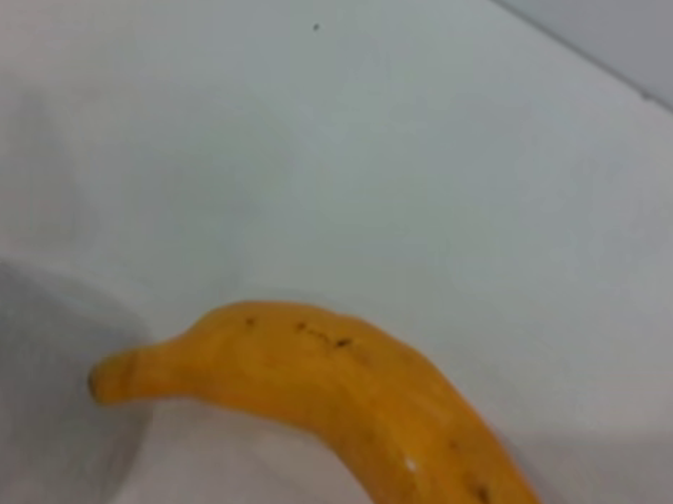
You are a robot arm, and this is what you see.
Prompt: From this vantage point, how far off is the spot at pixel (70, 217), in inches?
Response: I'd say 12.5 in.

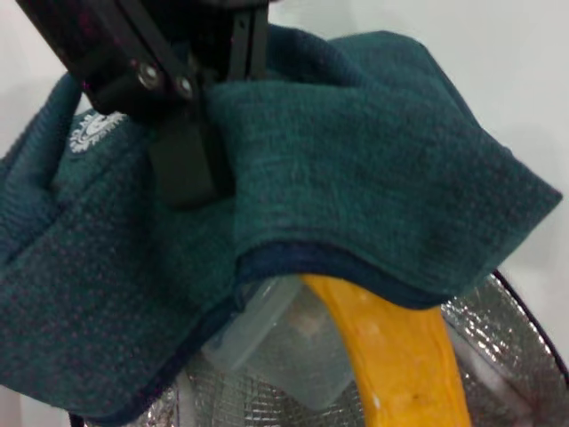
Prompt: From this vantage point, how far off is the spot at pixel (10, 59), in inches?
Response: I'd say 16.2 in.

